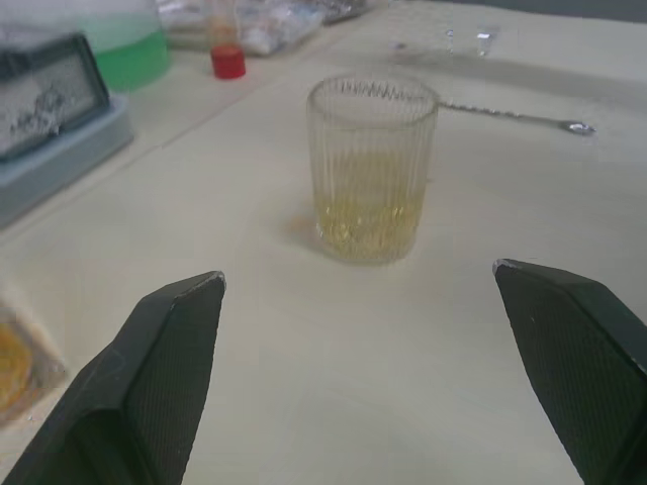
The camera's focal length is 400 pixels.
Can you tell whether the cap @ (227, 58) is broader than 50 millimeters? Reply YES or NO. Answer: NO
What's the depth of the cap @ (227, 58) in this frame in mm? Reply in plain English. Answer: Roughly 440 millimeters.
